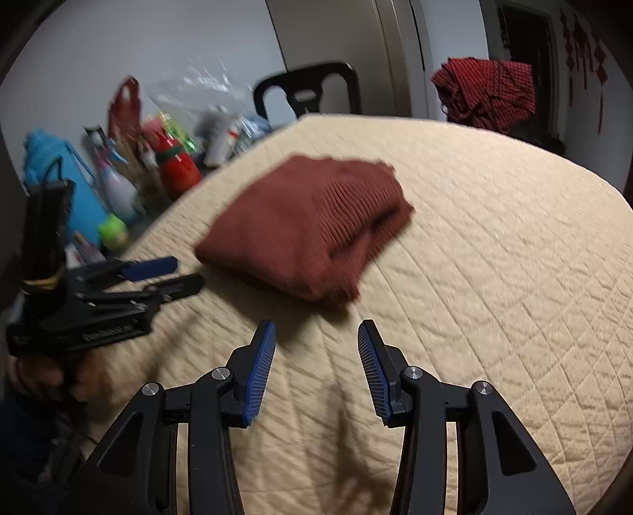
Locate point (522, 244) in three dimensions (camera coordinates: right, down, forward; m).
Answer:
(0.205, -0.022, 0.176)

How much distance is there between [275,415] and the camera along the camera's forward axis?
0.442 feet

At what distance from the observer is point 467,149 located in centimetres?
32.9

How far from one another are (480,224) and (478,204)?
0.037 m

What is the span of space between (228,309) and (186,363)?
6.2cm

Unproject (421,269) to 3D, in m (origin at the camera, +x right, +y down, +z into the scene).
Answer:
(0.088, 0.002, 0.189)

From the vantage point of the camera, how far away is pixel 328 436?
11.9 cm

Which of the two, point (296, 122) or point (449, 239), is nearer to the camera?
point (449, 239)

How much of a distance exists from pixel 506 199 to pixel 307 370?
0.965ft

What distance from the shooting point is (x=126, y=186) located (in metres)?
0.422

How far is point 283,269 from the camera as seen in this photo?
0.537 ft

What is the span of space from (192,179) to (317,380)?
0.452 meters

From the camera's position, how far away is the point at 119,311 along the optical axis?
0.114 metres

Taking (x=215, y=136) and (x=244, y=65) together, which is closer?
(x=215, y=136)

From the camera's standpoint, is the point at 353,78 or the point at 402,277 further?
the point at 353,78

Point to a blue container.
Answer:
[84,207]

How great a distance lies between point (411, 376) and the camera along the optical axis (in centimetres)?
7.5

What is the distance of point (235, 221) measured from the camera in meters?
0.213
